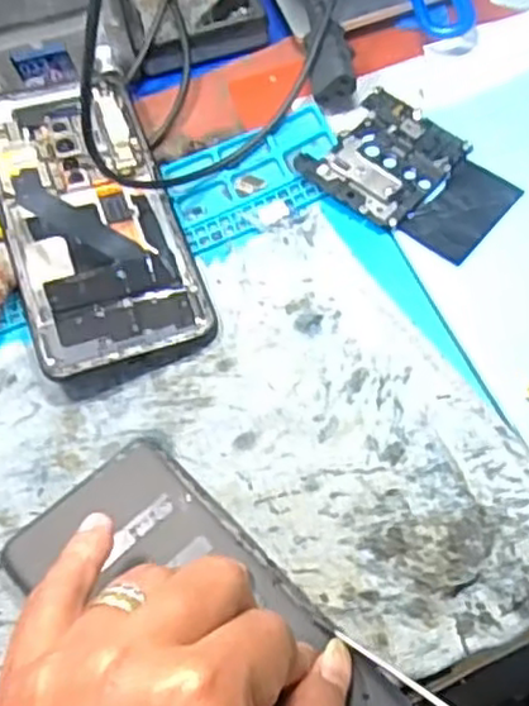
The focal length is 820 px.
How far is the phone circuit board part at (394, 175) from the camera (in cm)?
37.8
